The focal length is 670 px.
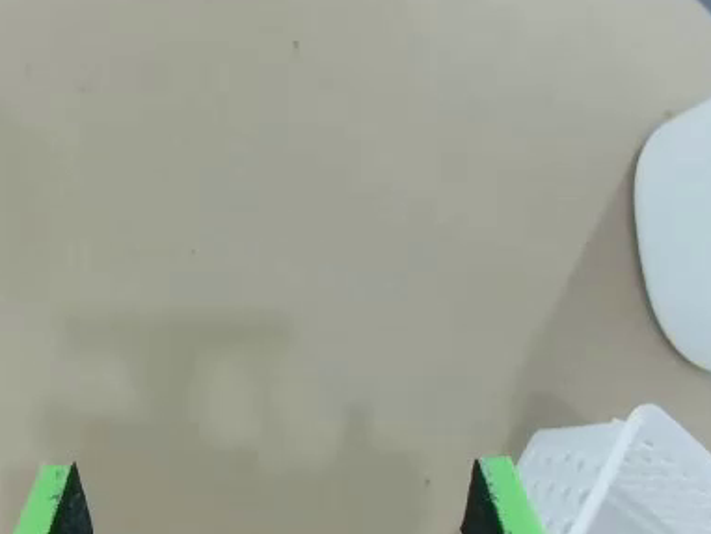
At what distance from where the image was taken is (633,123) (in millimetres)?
319

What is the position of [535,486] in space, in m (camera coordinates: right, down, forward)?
(0.070, 0.083, 0.243)

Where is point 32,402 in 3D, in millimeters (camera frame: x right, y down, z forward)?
(-115, 49, 220)

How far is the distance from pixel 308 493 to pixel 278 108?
0.495 ft

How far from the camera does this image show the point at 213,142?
0.836 ft

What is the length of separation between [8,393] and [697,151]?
0.962 ft

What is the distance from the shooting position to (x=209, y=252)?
248 mm

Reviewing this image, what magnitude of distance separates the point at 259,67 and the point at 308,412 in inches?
5.43

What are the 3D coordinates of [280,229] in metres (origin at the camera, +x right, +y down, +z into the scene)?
(-0.029, -0.014, 0.257)

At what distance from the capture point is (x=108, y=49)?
9.78 inches

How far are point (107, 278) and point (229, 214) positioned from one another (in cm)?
5.2

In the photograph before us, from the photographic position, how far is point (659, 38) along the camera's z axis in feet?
1.11

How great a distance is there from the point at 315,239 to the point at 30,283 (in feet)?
0.36

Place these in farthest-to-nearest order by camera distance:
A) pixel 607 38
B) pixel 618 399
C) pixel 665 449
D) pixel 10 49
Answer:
pixel 607 38 → pixel 618 399 → pixel 10 49 → pixel 665 449

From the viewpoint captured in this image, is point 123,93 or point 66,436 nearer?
point 66,436

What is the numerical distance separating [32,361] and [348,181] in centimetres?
14.0

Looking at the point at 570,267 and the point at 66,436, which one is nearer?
the point at 66,436

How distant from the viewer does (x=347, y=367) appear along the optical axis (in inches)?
10.09

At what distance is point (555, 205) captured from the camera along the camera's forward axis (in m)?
0.30

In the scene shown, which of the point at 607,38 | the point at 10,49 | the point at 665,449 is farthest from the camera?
the point at 607,38

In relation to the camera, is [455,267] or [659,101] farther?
[659,101]

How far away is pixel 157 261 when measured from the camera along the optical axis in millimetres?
242

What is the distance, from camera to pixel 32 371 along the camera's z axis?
22.2cm
